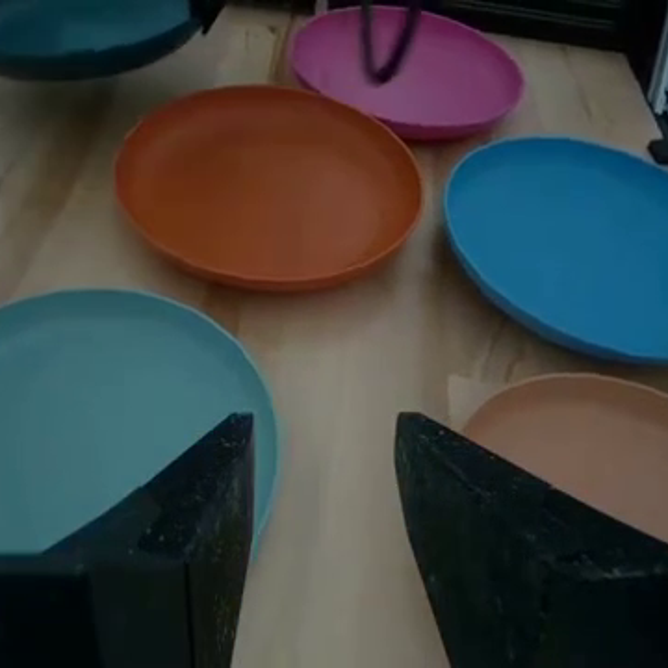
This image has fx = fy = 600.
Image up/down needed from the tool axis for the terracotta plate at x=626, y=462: Down.
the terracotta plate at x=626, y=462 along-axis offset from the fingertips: 7.1 inches.
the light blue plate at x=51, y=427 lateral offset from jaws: Left 4.8 inches.
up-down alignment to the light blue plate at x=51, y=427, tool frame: Down 3.4 inches.
